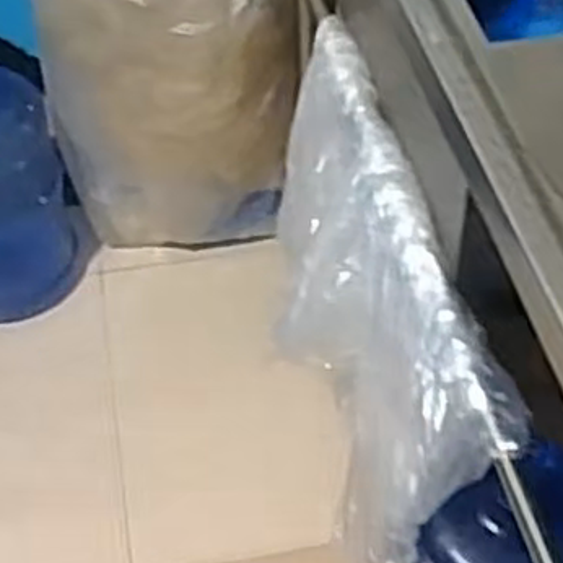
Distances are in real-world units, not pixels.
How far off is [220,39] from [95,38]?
17.8cm

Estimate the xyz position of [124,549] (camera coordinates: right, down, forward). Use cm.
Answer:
(-23.1, 39.7, 155.7)

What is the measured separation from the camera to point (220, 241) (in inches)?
73.51

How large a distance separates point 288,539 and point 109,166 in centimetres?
67.8

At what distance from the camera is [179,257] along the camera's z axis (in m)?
1.98

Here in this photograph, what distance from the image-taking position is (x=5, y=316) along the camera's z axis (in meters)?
1.83

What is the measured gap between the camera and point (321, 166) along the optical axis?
1.38 meters

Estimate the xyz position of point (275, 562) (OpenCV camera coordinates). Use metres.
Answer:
(-0.009, 0.431, 1.592)

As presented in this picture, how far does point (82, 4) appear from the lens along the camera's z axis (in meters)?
1.49

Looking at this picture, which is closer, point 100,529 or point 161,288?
point 100,529

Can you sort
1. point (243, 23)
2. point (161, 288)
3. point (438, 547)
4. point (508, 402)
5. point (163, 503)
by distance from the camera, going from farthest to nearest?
point (161, 288) → point (163, 503) → point (243, 23) → point (438, 547) → point (508, 402)

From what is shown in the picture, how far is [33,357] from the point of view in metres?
1.79

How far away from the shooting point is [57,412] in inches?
68.46

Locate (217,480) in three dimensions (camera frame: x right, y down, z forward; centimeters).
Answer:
(-10.3, 32.2, 169.0)

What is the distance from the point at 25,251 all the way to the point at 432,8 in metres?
1.01

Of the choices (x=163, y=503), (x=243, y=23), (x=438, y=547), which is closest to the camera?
(x=438, y=547)

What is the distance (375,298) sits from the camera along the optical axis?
1.20 meters

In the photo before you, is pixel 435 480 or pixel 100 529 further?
pixel 100 529

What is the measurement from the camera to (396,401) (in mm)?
1131

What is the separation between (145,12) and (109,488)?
0.71 metres

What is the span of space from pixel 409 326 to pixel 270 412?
26.76 inches

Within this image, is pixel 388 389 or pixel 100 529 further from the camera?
pixel 100 529

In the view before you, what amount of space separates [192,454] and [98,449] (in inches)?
5.82
